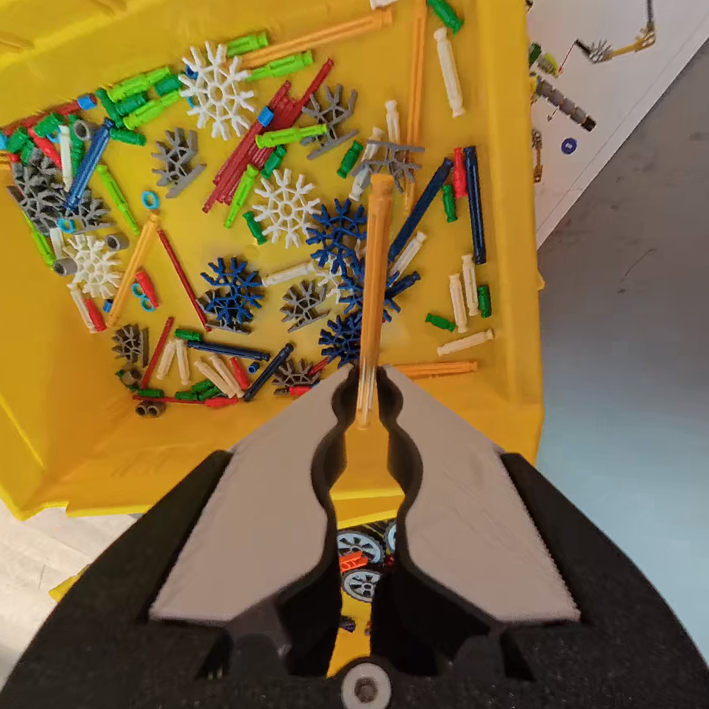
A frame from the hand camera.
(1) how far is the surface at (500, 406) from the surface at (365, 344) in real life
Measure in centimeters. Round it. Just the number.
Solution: 11
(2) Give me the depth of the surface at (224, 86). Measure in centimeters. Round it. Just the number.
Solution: 23
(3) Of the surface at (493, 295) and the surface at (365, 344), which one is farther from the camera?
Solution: surface at (493, 295)
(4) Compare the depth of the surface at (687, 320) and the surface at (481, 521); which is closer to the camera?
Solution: surface at (481, 521)
